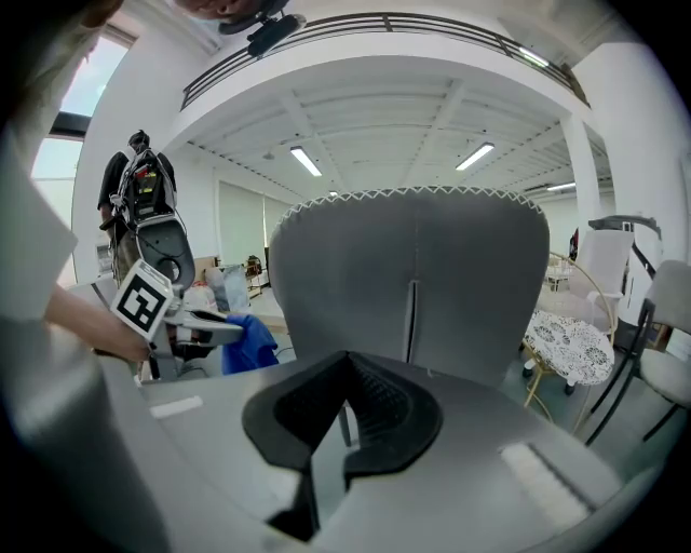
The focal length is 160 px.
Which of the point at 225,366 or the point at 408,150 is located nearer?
the point at 225,366

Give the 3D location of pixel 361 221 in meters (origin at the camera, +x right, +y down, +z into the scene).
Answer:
(0.012, -0.046, 0.138)

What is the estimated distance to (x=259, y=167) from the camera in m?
3.08

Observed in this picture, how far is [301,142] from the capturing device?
2177mm

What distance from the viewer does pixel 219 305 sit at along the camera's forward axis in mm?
2343

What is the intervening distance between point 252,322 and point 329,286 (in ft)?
0.57

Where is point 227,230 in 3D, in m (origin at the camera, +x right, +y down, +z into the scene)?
(-2.583, -0.942, 2.991)

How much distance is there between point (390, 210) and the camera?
128mm

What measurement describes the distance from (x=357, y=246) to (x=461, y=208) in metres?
0.10

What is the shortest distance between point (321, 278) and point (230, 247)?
154.85 inches

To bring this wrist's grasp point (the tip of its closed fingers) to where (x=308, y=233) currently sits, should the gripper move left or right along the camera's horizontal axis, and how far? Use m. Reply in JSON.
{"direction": "left", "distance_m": 0.031}

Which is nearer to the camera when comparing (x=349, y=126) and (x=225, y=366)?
(x=225, y=366)

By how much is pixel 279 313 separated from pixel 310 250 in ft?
8.62

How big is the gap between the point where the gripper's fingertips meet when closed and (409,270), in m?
0.09

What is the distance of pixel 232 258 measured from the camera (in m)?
3.21

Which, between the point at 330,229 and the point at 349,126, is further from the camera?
the point at 349,126

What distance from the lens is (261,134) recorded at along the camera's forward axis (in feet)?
6.34

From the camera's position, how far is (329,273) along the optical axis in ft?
0.54

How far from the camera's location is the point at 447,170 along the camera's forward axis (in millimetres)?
3376

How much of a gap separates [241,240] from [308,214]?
4192mm

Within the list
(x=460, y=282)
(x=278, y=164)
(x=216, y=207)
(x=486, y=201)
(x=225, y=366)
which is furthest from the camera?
(x=278, y=164)

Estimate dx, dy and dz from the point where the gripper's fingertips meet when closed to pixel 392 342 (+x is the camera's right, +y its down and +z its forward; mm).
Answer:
(60, 28, 76)

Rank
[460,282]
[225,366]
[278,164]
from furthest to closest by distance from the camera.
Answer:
[278,164] → [225,366] → [460,282]

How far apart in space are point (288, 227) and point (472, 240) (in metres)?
0.17

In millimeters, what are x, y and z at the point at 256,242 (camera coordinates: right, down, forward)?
(-2411, -846, 3959)

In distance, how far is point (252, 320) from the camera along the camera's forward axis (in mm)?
248

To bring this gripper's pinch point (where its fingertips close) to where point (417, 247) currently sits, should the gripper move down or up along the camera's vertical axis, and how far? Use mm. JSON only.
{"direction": "up", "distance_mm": 76}
